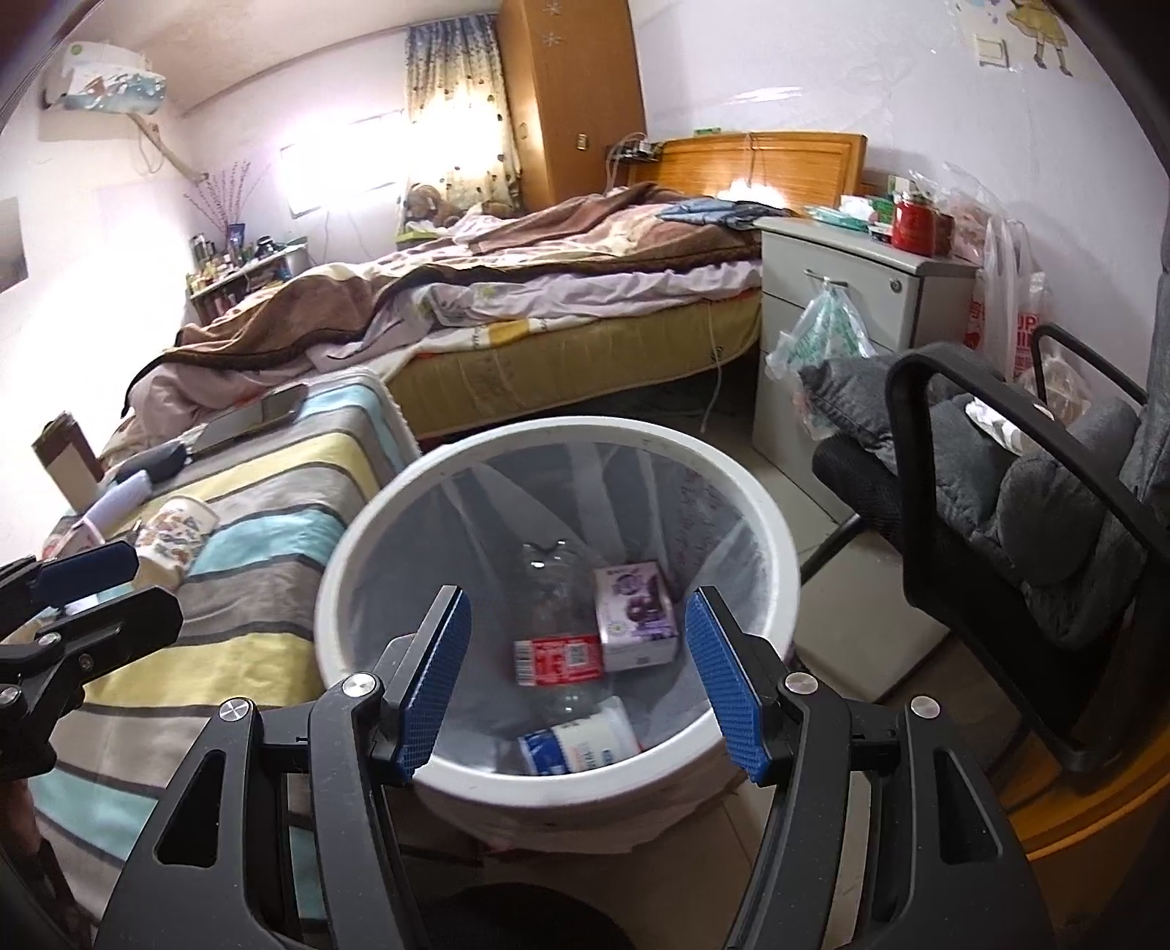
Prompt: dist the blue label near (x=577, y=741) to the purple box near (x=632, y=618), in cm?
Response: 9.2

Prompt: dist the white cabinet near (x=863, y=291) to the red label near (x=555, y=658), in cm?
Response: 71.3

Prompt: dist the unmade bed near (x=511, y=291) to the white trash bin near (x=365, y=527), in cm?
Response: 76.4

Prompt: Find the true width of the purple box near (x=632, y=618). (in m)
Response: 0.053

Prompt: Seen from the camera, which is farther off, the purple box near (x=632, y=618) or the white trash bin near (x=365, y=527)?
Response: purple box

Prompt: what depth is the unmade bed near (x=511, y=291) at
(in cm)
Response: 87.4

